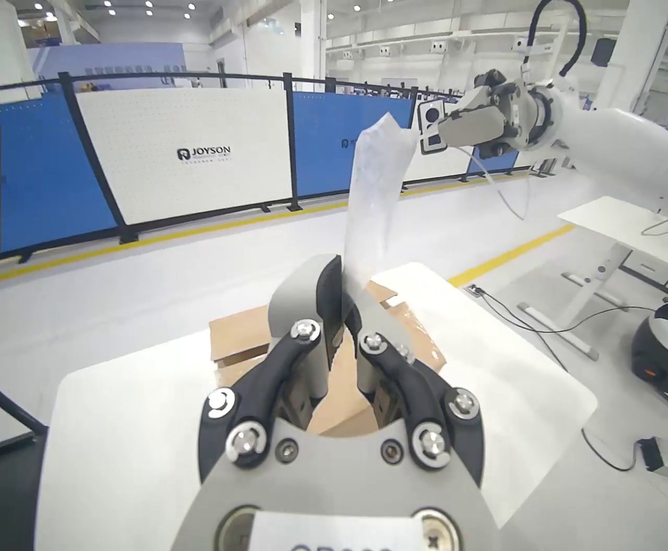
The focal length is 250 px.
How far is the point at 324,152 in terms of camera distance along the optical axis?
8.116 feet

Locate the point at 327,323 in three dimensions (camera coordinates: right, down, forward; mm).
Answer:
(-6, 22, 113)

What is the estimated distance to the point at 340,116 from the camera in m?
2.341

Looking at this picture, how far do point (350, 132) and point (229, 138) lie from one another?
1.164 m

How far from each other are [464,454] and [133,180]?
8.183 feet

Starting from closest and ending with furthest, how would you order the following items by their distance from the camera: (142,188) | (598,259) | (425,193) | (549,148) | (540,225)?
(549,148)
(142,188)
(598,259)
(540,225)
(425,193)

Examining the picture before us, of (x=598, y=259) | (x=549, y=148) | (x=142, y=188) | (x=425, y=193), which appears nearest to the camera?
(x=549, y=148)

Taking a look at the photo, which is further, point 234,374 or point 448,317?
point 448,317

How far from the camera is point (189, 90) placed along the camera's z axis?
168.6 cm

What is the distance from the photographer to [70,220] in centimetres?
171.5

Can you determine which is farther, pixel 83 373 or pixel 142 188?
pixel 142 188

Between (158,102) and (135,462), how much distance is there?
2171 millimetres

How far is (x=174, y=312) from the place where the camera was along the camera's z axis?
1.427 m

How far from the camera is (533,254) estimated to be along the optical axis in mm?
2150

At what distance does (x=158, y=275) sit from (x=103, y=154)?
3.060 feet

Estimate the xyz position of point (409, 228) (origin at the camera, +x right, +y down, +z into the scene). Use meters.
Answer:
(0.674, -0.465, 2.459)

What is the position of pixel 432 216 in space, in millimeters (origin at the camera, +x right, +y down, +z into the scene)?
(991, -643, 2702)

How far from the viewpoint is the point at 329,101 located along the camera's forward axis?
2212mm

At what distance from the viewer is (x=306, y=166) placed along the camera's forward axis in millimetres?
2452

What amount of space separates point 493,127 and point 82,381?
0.803 m

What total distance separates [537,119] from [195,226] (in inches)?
99.35

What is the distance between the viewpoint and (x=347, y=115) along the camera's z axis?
2371mm
